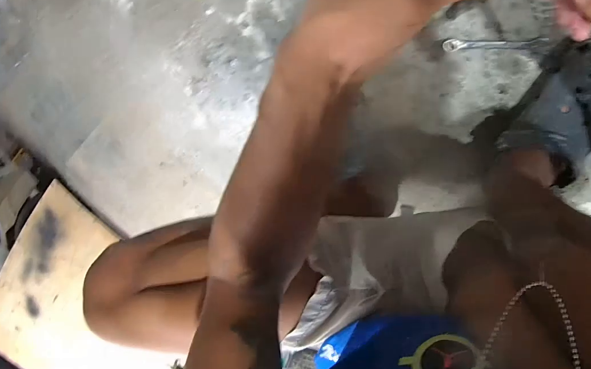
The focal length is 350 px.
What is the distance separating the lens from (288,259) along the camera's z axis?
288 millimetres

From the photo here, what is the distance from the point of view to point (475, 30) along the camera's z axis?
0.313 metres

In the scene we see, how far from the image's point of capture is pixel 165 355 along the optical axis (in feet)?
1.090

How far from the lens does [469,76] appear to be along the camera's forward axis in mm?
364

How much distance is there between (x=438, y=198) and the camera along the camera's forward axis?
1.838ft

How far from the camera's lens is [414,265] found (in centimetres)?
35.2

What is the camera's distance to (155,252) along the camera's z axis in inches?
15.45

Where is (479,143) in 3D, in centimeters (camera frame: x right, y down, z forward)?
(26.6, -5.7, 45.9)

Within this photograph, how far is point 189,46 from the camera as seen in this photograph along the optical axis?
0.521m

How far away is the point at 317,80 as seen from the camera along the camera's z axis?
0.183 m
